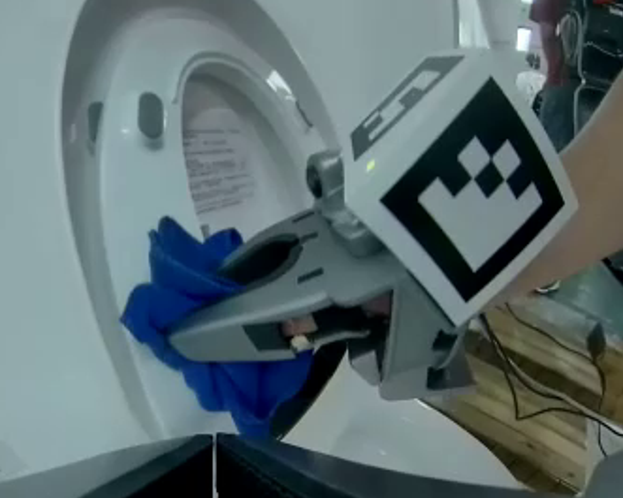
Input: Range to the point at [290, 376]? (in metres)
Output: about 0.152m
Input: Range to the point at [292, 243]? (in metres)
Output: about 0.159m
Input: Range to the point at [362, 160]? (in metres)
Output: about 0.090m
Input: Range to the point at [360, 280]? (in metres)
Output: about 0.105m
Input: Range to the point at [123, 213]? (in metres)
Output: about 0.158m
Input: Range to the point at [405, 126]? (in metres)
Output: about 0.083m
